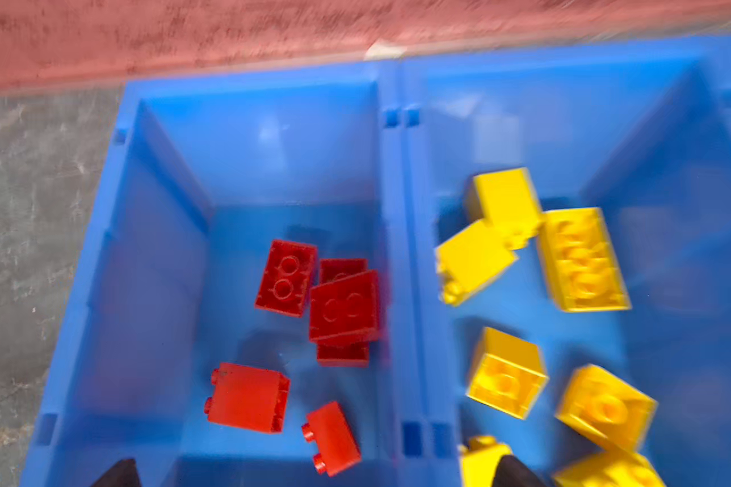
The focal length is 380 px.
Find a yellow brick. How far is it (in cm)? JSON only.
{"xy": [509, 378], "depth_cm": 22.0}
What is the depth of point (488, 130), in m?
0.225
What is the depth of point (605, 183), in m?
0.253
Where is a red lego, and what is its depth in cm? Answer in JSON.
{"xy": [248, 399], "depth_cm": 22.1}
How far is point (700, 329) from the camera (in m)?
0.186
